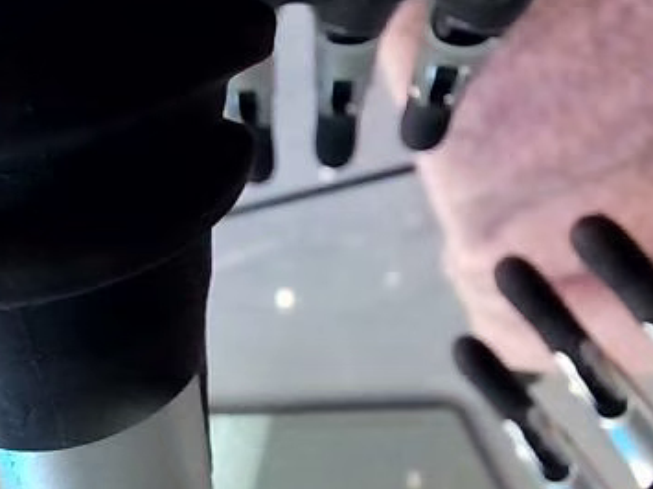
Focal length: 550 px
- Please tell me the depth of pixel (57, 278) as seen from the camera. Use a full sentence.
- From where the picture was taken, pixel (57, 278) is about 6.0 centimetres away.
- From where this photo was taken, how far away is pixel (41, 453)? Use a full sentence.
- The scene depth at pixel (41, 453) is 8.4 centimetres.
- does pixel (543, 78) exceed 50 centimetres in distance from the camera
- No.
